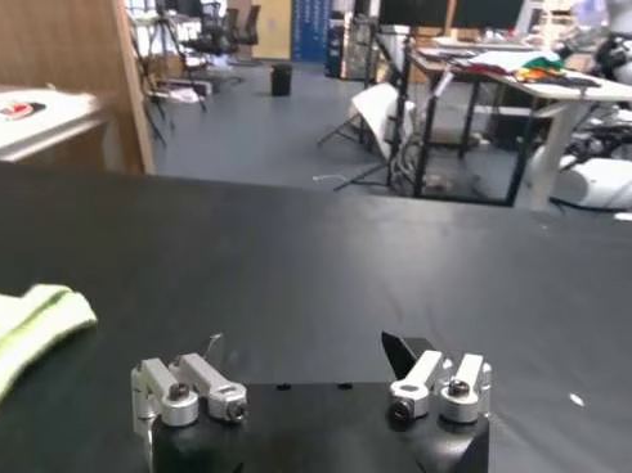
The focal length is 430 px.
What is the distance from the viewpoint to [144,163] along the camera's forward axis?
110.3 cm

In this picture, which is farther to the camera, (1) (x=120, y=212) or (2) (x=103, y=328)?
(1) (x=120, y=212)

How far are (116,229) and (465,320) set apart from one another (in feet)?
1.256

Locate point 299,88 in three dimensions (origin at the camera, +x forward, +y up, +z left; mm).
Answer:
(5503, 1921, 224)

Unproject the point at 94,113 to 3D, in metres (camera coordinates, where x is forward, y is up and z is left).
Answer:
(1.060, 0.320, 0.575)

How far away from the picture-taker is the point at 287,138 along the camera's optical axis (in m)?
3.587

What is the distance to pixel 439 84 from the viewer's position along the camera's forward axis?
199.3cm

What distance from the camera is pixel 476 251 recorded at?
1.551ft

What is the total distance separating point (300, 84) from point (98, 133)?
4.858 metres

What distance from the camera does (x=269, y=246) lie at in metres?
0.462

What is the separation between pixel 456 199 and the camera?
2.524m

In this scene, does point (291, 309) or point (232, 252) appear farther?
point (232, 252)

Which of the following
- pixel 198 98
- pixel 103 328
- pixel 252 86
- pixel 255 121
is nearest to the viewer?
pixel 103 328

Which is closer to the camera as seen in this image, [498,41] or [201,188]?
[201,188]

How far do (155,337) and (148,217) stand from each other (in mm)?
217

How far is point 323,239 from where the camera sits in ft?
1.570

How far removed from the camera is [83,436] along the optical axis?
0.823ft

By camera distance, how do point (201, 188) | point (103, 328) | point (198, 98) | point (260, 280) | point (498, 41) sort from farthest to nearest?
point (198, 98)
point (498, 41)
point (201, 188)
point (260, 280)
point (103, 328)

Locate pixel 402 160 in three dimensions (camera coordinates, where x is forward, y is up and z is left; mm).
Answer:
(2290, 404, -452)

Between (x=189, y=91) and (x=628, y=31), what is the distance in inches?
156.59

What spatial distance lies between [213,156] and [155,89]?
2022mm

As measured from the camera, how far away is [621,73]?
214.1 centimetres

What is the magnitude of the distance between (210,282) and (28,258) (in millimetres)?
198
